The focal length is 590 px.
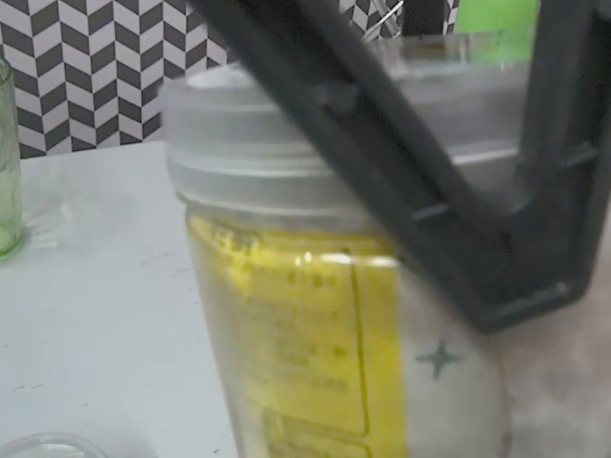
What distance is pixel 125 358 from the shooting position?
17.07 inches

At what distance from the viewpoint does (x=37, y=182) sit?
0.57 metres

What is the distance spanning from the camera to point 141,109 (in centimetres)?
70.6

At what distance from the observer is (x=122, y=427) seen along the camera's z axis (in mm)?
395

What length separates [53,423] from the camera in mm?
391

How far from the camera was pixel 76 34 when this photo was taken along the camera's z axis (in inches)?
24.64

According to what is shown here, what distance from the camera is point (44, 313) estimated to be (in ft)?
1.49

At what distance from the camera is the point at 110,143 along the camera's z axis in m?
0.70
